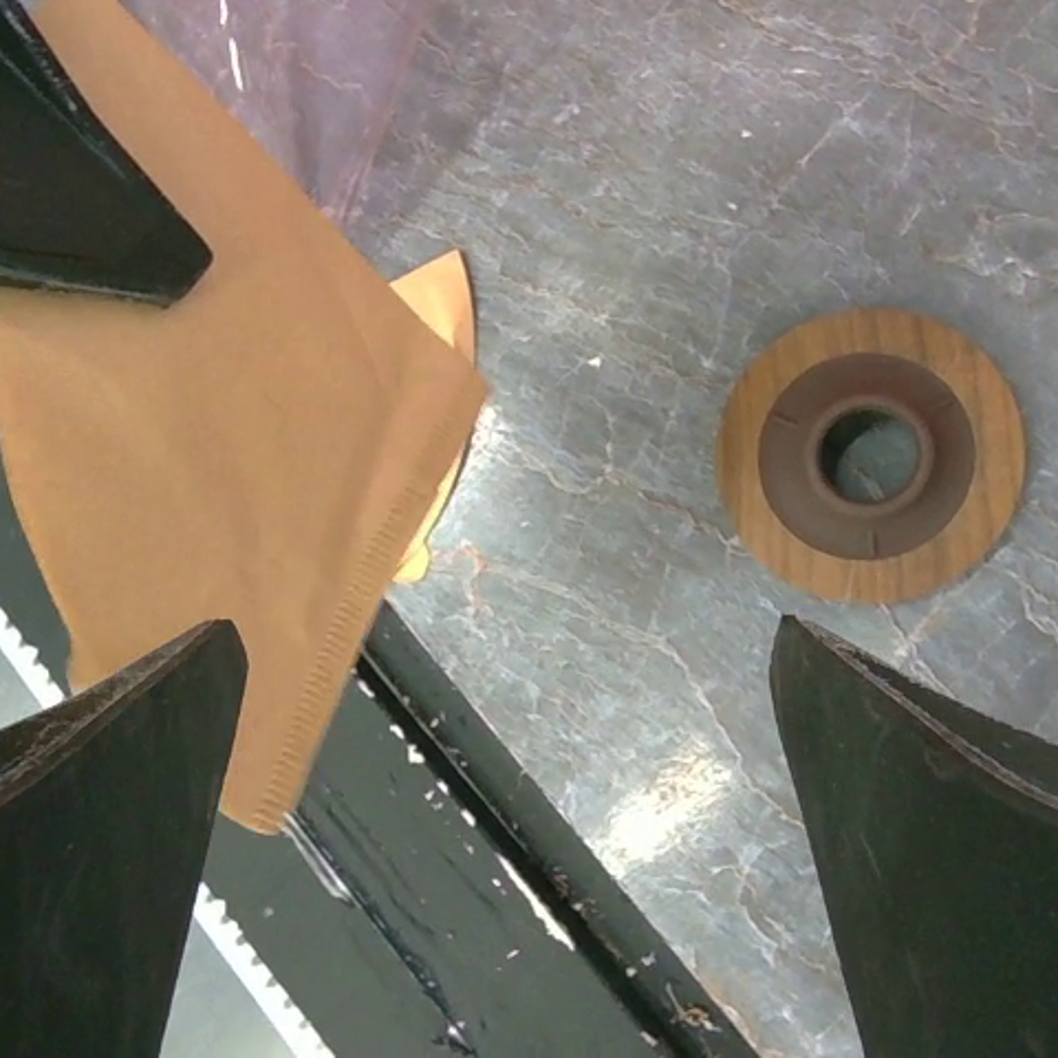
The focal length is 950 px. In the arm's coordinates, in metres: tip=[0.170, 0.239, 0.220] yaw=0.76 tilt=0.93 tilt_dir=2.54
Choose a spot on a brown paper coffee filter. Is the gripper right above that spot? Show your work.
Brown paper coffee filter: at (236, 424)
Spot straight below the gripper: (661, 585)
Offset right in the image ≈ -0.053 m
Offset up in the image ≈ 0.038 m
Image right, in the arm's axes = (cos(yaw), sin(yaw)) = (cos(0.76), sin(0.76)) = (0.725, 0.689)
Image up, in the arm's axes = (-sin(yaw), cos(yaw)) = (-0.689, 0.725)
Move = offset right × image right + offset up × image up = -0.053 × (0.725, 0.689) + 0.038 × (-0.689, 0.725) = (-0.065, -0.009) m
Goal = tip + move = (0.170, 0.239) + (-0.065, -0.009) = (0.105, 0.230) m
Distance to move = √((-0.065)² + (-0.009)²) = 0.066 m
Lined up (within 0.02 m)? 0.066 ≥ 0.02, so no
